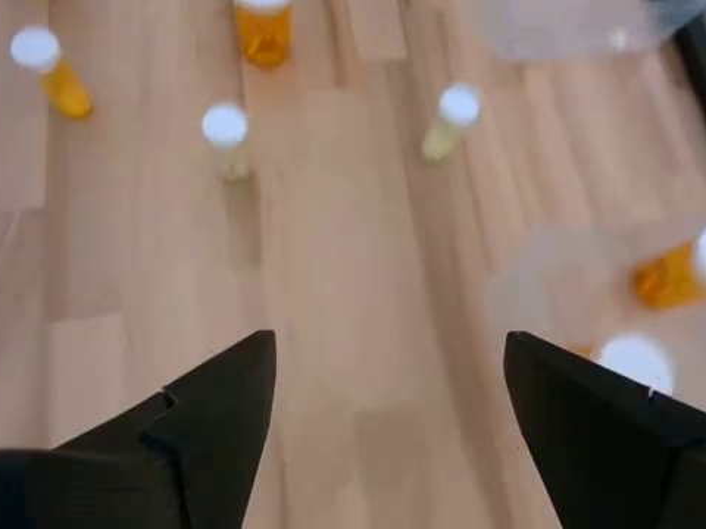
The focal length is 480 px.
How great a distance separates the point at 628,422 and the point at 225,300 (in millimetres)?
279

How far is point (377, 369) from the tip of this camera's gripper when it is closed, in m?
0.214

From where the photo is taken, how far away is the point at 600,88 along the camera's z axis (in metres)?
0.410

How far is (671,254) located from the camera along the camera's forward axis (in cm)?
32.3

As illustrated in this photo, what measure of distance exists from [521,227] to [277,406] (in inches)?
8.65

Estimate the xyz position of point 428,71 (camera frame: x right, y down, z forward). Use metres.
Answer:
(0.062, -0.158, 0.392)

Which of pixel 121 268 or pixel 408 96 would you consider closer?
pixel 121 268

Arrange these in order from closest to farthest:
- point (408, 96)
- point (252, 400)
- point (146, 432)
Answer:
1. point (146, 432)
2. point (252, 400)
3. point (408, 96)

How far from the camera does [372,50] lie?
39.0cm

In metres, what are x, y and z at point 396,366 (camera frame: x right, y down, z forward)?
(0.029, 0.068, 0.319)

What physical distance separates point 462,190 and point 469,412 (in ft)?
0.531

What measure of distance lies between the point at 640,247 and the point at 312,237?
10.02 inches

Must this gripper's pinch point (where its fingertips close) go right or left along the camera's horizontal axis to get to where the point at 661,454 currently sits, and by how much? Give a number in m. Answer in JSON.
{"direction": "right", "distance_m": 0.029}

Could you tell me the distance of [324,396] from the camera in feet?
1.010

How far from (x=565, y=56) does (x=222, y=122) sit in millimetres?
308

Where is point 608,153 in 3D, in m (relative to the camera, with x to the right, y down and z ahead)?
(0.210, -0.091, 0.391)

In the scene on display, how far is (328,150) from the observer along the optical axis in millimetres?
358

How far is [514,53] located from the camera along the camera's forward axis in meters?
0.407

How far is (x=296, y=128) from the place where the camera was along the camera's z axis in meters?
0.360

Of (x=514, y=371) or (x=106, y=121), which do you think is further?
(x=106, y=121)

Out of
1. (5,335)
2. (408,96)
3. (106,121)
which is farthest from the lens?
(408,96)

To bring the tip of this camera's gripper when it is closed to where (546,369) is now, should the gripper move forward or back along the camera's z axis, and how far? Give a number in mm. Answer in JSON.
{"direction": "back", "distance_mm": 21}

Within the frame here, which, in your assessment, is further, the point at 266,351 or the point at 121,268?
the point at 121,268

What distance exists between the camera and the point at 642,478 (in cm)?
6.4

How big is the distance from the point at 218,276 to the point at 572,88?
331 millimetres

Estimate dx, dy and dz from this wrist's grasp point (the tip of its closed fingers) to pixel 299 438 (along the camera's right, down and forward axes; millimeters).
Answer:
(-44, 90, 189)

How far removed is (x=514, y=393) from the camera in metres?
0.102
